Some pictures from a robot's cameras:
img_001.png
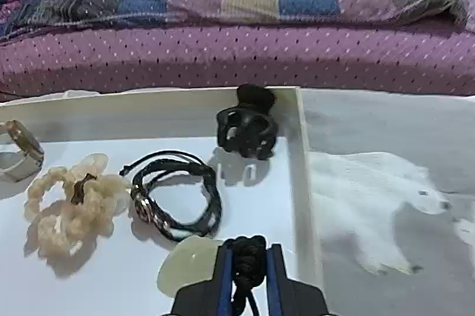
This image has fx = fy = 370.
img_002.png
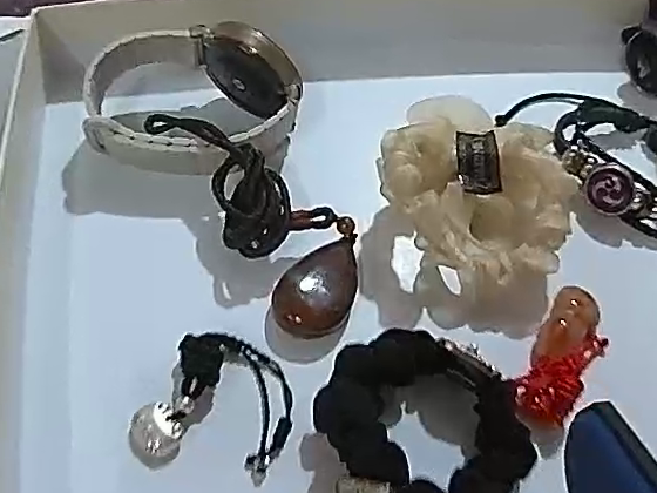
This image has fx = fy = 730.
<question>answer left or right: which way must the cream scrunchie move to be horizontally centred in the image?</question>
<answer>Left.</answer>
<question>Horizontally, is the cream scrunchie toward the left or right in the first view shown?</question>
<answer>Left.</answer>
